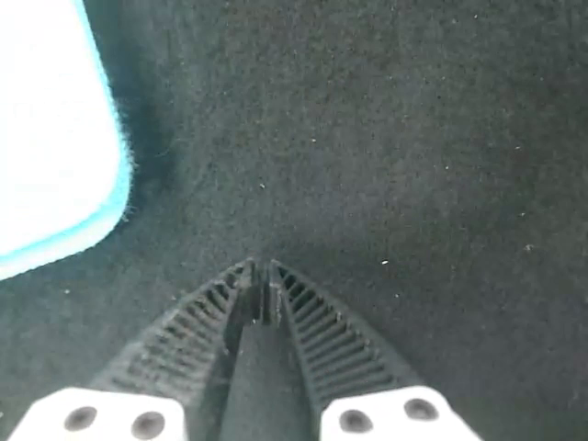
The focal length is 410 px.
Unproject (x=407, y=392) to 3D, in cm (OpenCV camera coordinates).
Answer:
(2.0, 3.3, 8.0)

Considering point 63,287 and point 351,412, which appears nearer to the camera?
point 351,412

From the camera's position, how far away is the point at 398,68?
146 mm

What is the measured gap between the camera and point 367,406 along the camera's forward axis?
7.7 centimetres

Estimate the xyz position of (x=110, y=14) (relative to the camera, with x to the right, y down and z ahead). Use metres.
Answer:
(-0.066, -0.072, 0.145)

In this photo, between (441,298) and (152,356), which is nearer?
(152,356)

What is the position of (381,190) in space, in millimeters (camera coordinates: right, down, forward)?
(28, -11, 145)

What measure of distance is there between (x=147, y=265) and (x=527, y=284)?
13.3 cm

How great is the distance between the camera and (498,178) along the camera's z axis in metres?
0.146

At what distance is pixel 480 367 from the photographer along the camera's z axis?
0.147 meters

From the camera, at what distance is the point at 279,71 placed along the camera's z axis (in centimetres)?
14.6

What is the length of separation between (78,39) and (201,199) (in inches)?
2.76

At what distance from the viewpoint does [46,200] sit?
0.142 meters

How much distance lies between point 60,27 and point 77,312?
0.099 m

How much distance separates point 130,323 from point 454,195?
0.400ft

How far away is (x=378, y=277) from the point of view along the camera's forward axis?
14.5cm

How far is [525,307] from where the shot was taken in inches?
5.76

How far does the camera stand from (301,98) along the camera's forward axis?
145 mm

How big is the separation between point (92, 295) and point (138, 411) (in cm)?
8.3

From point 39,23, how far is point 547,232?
19.2 centimetres
